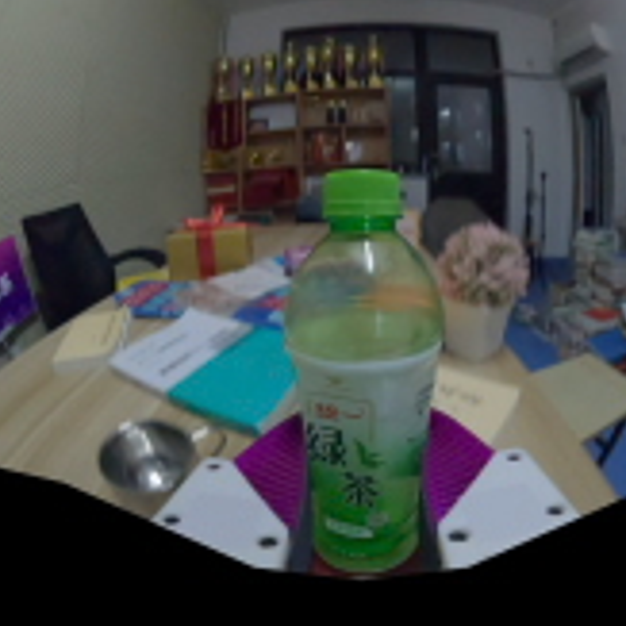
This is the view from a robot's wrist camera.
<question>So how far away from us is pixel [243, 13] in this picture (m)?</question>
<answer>About 2.294 m</answer>
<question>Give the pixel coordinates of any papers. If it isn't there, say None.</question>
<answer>[170, 347]</answer>
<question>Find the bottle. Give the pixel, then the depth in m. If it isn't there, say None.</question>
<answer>[366, 385], 0.094 m</answer>
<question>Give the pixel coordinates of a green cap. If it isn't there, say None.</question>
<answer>[366, 197]</answer>
